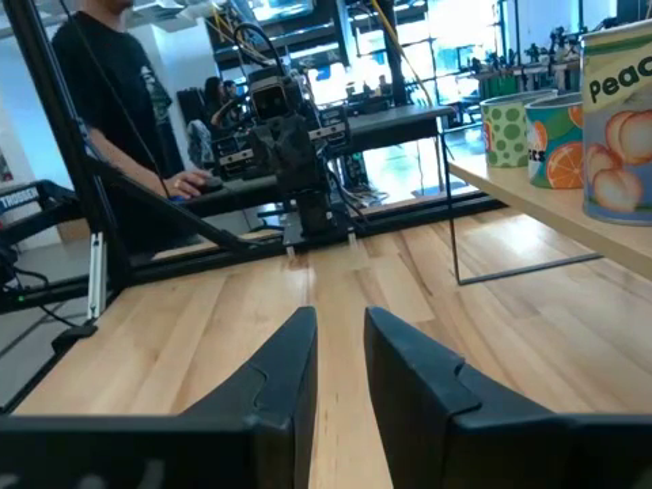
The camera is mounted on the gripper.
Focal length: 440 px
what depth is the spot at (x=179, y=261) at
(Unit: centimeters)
~79.0 cm
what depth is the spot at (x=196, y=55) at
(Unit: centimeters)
~465.0 cm
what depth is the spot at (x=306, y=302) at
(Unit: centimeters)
~56.7 cm
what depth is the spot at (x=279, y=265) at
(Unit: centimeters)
~71.7 cm
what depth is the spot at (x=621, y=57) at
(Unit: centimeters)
~21.6 cm
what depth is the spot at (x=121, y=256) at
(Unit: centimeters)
~74.9 cm
